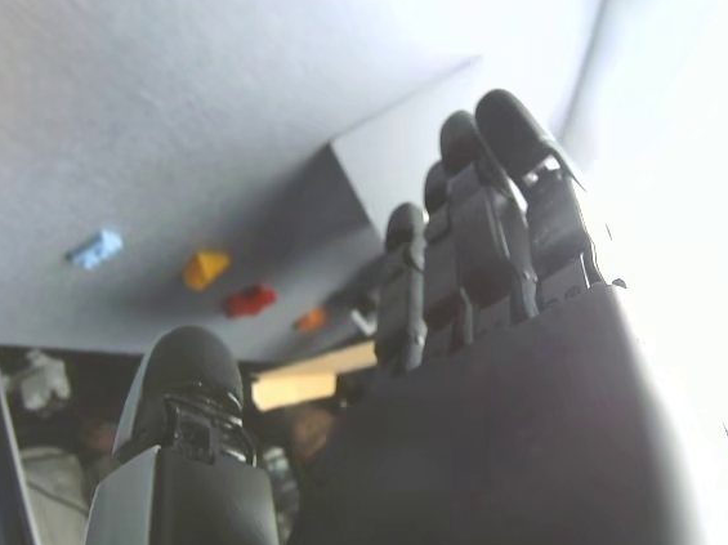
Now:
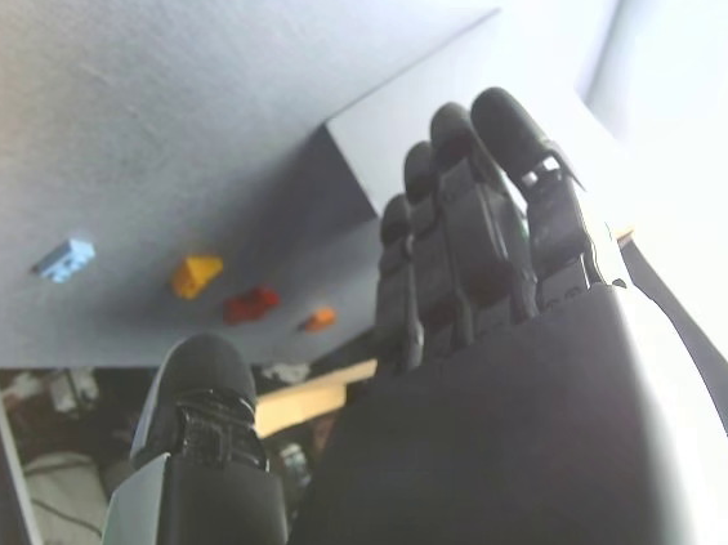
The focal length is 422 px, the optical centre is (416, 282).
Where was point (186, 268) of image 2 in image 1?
[197, 263]
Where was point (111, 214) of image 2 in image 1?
[140, 211]
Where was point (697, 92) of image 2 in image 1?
[655, 129]
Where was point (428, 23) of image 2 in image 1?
[420, 65]
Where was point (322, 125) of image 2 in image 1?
[327, 144]
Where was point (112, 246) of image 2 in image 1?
[137, 239]
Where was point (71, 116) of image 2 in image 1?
[121, 129]
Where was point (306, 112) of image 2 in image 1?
[313, 132]
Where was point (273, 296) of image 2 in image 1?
[271, 294]
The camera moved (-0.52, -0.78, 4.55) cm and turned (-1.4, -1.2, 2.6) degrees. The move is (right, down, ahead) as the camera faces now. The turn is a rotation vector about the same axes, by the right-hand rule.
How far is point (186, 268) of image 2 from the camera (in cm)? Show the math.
Same point in image 1: (197, 263)
Lens distortion: small
With the camera's turn undone = (197, 263) rotated by (1.4, 1.2, -2.6) degrees = (207, 263)
Disparity in x = 207 - 186 = 21 px
Pixels from centre = 207 - 416 = -209 px
Depth = (focal length × move right - pixels from centre × move ahead) / disparity = (422 × (-0.52) - (-209) × 4.55) / 21 = (-219.44 - (-950.95)) / 21 = 731.51 / 21 = 34.8 cm
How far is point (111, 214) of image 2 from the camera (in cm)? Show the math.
Same point in image 1: (140, 211)
Lens distortion: small
With the camera's turn undone = (140, 211) rotated by (1.4, 1.2, -2.6) degrees = (148, 214)
Disparity in x = 148 - 111 = 37 px
Pixels from centre = 148 - 416 = -268 px
Depth = (focal length × move right - pixels from centre × move ahead) / disparity = (422 × (-0.52) - (-268) × 4.55) / 37 = (-219.44 - (-1219.4)) / 37 = 999.96 / 37 = 27.0 cm
